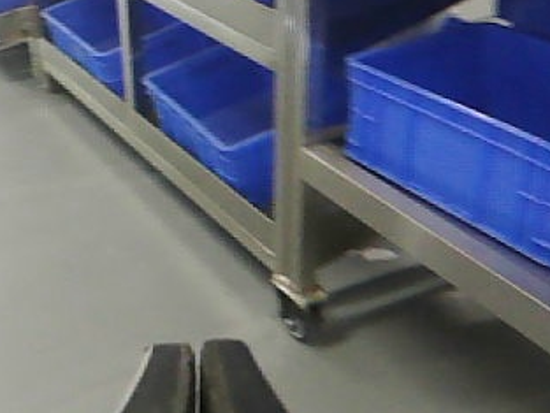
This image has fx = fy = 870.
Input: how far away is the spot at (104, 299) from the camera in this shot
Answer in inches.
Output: I'd say 68.3 in.
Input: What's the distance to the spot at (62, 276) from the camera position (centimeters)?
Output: The spot at (62, 276) sits about 180.4 cm away.
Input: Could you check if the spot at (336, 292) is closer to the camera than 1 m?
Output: Nope
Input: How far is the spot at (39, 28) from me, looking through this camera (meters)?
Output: 2.585 m from the camera.
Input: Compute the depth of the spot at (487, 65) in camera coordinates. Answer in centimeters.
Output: The spot at (487, 65) sits about 150.9 cm away.
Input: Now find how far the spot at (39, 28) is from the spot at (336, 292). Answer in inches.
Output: Just about 54.4 in.
